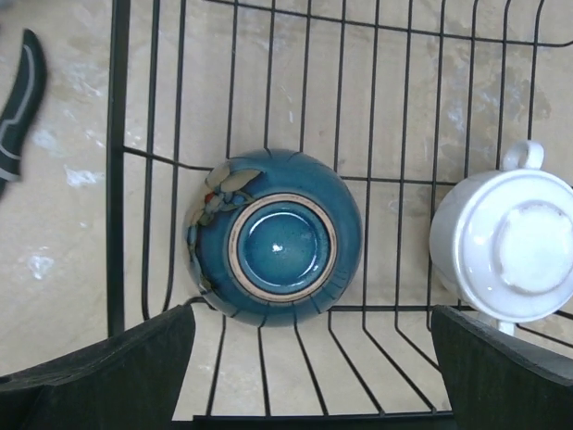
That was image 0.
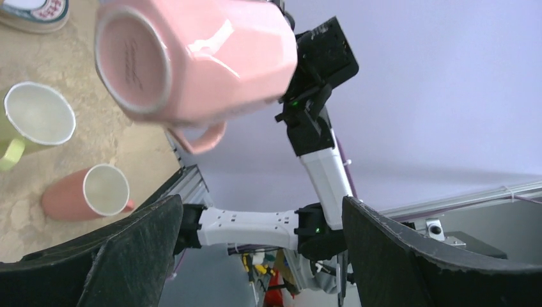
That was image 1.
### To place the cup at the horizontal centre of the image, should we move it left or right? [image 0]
left

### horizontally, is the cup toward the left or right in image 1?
left

